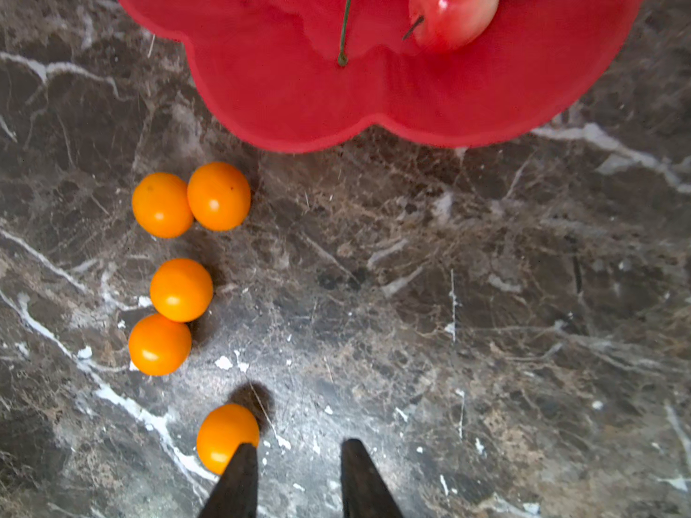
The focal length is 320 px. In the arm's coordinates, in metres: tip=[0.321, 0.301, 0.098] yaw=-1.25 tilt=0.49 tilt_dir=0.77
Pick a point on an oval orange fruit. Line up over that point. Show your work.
Oval orange fruit: at (158, 338)
Going straight down, the gripper lands at: (334, 371)
Error right in the image ≈ -0.093 m
Error up in the image ≈ 0.018 m
Image right, in the arm's axes = (cos(yaw), sin(yaw)) = (cos(-1.25), sin(-1.25)) = (0.315, -0.949)
Image up, in the arm's axes = (-sin(yaw), cos(yaw)) = (0.949, 0.315)
Move = error right × image right + error up × image up = -0.093 × (0.315, -0.949) + 0.018 × (0.949, 0.315) = (-0.012, 0.094) m
New position = tip + move = (0.321, 0.301) + (-0.012, 0.094) = (0.309, 0.395) m
Distance to move = √((-0.012)² + 0.094²) = 0.095 m
Lined up to begin with (within 0.02 m)? 0.095 ≥ 0.02, so no
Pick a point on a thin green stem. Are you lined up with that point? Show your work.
Thin green stem: at (342, 53)
Going straight down, the gripper lands at: (334, 371)
Error right in the image ≈ 0.003 m
Error up in the image ≈ 0.158 m
Image right, in the arm's axes = (cos(yaw), sin(yaw)) = (cos(-1.25), sin(-1.25)) = (0.315, -0.949)
Image up, in the arm's axes = (-sin(yaw), cos(yaw)) = (0.949, 0.315)
Move = error right × image right + error up × image up = 0.003 × (0.315, -0.949) + 0.158 × (0.949, 0.315) = (0.151, 0.047) m
New position = tip + move = (0.321, 0.301) + (0.151, 0.047) = (0.472, 0.348) m
Distance to move = √(0.151² + 0.047²) = 0.158 m
Lined up (within 0.02 m)? 0.158 ≥ 0.02, so no
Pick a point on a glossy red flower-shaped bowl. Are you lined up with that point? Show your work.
Glossy red flower-shaped bowl: at (470, 96)
Going straight down, the gripper lands at: (334, 371)
Error right in the image ≈ 0.057 m
Error up in the image ≈ 0.118 m
Image right, in the arm's axes = (cos(yaw), sin(yaw)) = (cos(-1.25), sin(-1.25)) = (0.315, -0.949)
Image up, in the arm's axes = (-sin(yaw), cos(yaw)) = (0.949, 0.315)
Move = error right × image right + error up × image up = 0.057 × (0.315, -0.949) + 0.118 × (0.949, 0.315) = (0.130, -0.017) m
New position = tip + move = (0.321, 0.301) + (0.130, -0.017) = (0.451, 0.284) m
Distance to move = √(0.130² + (-0.017)²) = 0.131 m
Lined up (within 0.02 m)? 0.131 ≥ 0.02, so no
